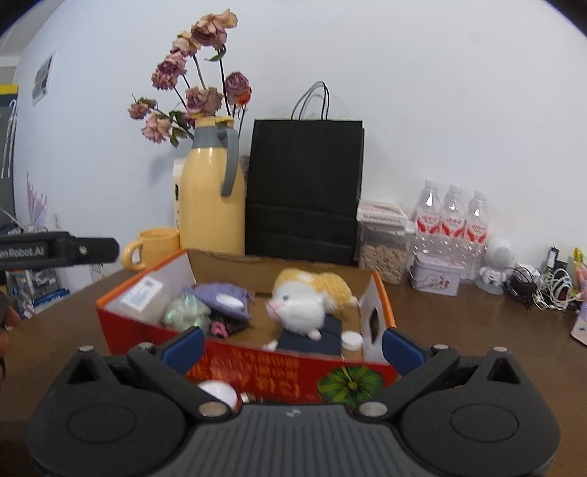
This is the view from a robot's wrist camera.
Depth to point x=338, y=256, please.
576 mm
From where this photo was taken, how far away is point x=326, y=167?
533 mm
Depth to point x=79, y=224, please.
1047 mm
